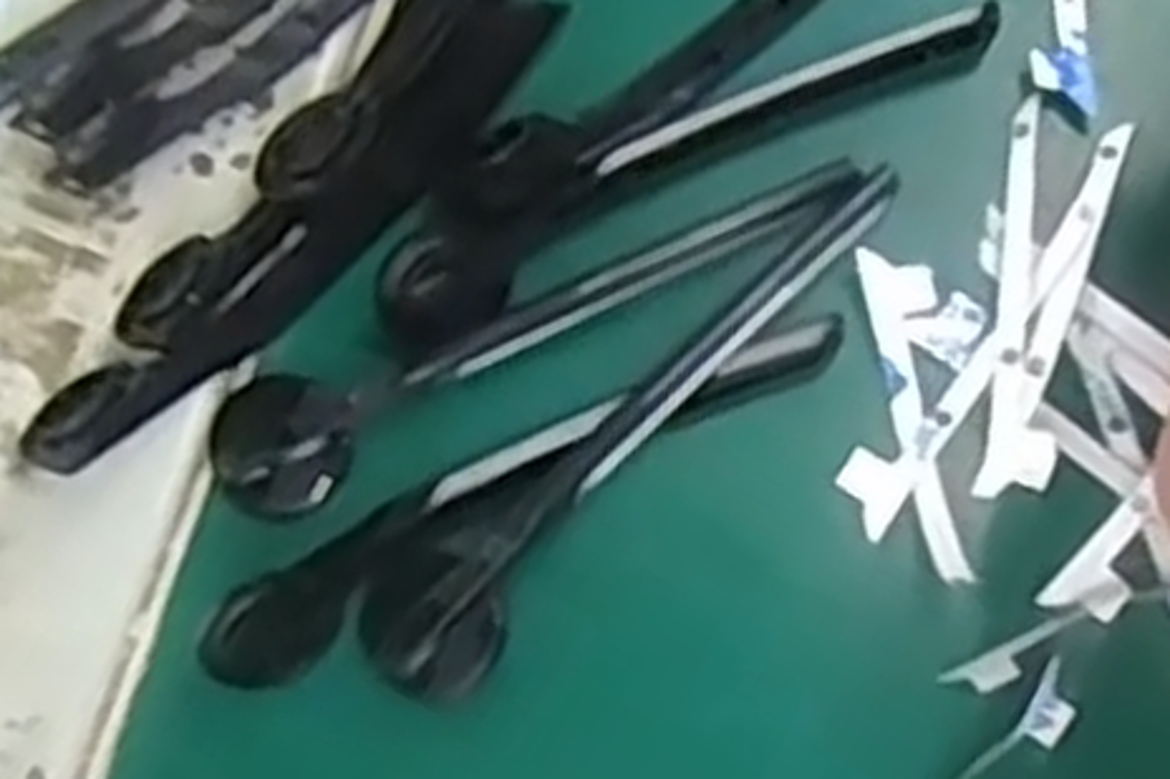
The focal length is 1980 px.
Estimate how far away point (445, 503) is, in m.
0.200
